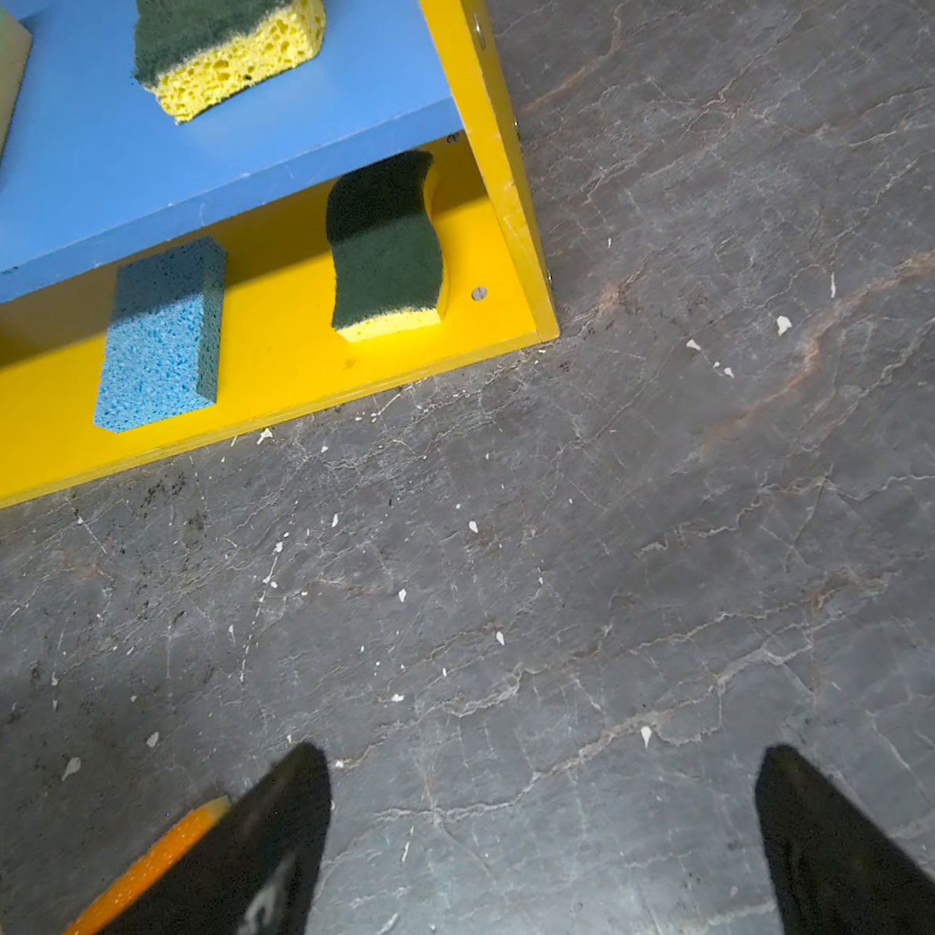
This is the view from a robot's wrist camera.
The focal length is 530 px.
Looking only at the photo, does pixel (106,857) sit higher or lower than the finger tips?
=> In the photo, pixel (106,857) appears lower than the finger tips.
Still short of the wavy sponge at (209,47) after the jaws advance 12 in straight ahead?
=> no
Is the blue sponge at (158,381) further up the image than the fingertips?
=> Yes.
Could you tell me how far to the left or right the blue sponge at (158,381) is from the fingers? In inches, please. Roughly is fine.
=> 9 in to the left.
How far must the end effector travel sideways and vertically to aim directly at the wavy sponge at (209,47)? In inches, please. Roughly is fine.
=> Correction is 5 in to the left and 5 in up.
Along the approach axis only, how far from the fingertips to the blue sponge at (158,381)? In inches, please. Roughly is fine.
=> Looks like 10 in.
